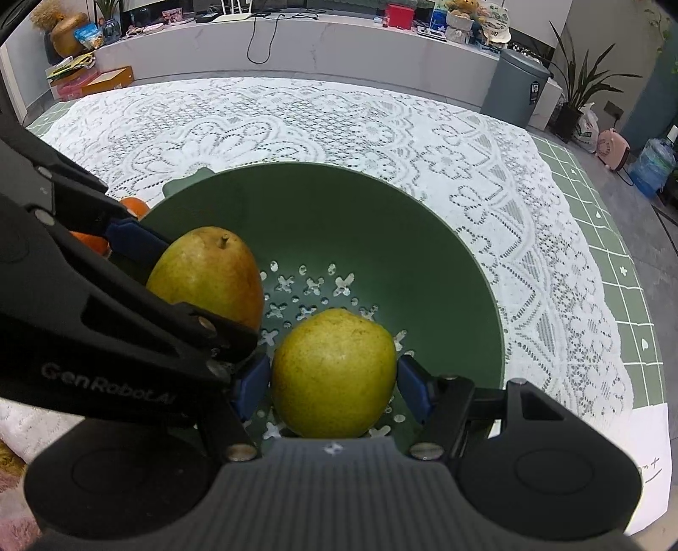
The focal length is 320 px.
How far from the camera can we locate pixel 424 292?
18.4 centimetres

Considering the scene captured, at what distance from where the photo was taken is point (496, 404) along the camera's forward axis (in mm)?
87

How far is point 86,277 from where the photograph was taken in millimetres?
64

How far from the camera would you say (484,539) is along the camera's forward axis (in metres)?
0.031

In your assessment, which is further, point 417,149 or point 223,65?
point 223,65

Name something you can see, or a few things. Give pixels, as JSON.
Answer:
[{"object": "orange", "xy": [136, 206]}]

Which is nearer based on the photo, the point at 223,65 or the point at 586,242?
the point at 586,242

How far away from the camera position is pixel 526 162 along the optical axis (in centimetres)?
37.1

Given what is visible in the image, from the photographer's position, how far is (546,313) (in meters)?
0.236

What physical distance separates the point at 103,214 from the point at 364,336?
0.131 m

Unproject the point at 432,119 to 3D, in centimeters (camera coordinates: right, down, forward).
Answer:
(14.2, -23.9, 39.8)

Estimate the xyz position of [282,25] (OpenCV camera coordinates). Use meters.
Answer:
(-0.261, -1.292, 1.170)

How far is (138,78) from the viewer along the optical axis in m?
1.405

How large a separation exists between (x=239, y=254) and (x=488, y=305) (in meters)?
0.121

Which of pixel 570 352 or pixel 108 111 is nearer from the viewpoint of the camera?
pixel 570 352

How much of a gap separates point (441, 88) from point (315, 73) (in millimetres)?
660

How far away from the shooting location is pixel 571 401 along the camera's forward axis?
0.636 feet

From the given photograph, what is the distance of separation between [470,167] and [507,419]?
1.146ft
